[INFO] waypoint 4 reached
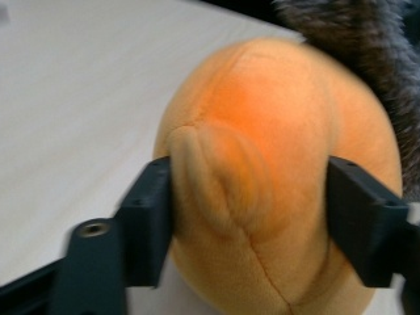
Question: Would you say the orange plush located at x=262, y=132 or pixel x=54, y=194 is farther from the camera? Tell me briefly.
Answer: That's pixel x=54, y=194.

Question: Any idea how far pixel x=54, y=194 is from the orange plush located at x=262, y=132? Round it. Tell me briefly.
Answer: roughly 0.15 metres

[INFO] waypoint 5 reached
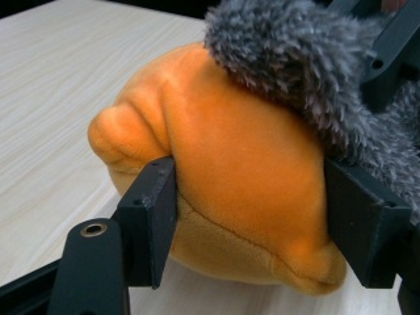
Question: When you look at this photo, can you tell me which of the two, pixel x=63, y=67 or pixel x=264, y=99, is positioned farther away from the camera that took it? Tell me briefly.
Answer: Pixel x=63, y=67 is further.

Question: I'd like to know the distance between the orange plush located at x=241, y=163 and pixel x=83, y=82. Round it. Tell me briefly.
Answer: I get 0.30 metres.

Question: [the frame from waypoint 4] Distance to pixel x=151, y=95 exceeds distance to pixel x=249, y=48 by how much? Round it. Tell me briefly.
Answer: Approximately 0.18 metres.

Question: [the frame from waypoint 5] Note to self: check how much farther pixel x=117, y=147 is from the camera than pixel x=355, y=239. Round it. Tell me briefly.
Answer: Pixel x=117, y=147 is 0.03 metres farther back.

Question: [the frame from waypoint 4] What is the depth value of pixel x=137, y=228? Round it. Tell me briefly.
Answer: 0.07 metres, roughly.

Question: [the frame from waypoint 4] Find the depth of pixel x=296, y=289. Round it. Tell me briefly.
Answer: The camera is 0.09 metres from pixel x=296, y=289.

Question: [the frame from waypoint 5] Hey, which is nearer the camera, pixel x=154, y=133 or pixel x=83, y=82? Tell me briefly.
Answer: Should be pixel x=154, y=133.

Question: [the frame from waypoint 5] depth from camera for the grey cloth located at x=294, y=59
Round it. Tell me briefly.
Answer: It's 0.08 metres away.

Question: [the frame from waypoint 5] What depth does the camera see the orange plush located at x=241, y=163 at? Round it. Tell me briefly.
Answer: Close to 0.09 metres.

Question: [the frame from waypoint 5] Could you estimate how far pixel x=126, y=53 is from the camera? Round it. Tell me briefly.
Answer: Its depth is about 0.38 metres.

